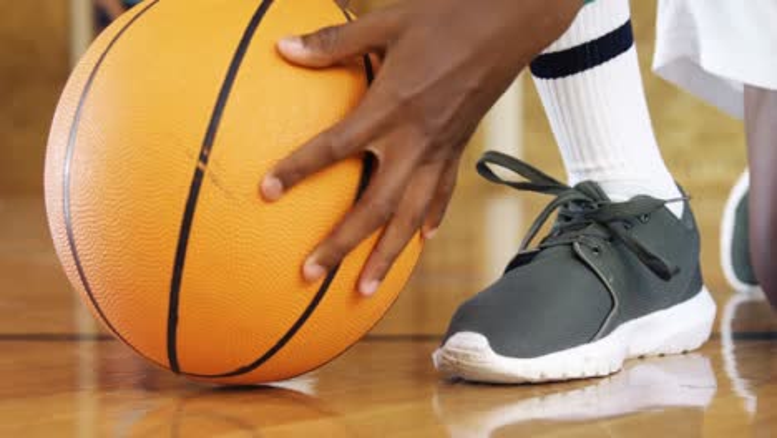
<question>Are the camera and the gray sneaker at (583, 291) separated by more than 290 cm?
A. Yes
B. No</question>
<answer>B</answer>
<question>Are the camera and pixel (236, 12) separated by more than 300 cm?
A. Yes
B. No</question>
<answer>B</answer>
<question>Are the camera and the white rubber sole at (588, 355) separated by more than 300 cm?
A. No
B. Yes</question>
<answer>A</answer>
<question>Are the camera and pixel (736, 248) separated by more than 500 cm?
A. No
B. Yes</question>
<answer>A</answer>
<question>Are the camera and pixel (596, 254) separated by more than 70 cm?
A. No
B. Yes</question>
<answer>B</answer>
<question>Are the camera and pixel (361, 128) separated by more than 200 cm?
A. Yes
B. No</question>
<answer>B</answer>
